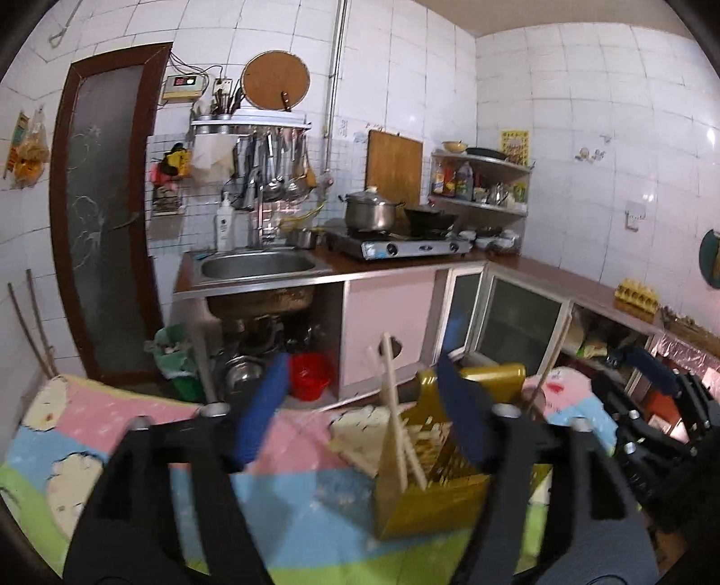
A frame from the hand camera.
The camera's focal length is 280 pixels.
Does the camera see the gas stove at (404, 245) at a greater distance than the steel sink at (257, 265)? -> Yep
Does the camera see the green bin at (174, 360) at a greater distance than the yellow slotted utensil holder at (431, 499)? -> Yep
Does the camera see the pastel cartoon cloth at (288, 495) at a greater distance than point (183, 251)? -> Nope
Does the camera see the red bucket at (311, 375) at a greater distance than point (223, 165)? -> Yep
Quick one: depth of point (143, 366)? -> Point (143, 366) sits about 1193 mm away.
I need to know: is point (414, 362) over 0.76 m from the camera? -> Yep
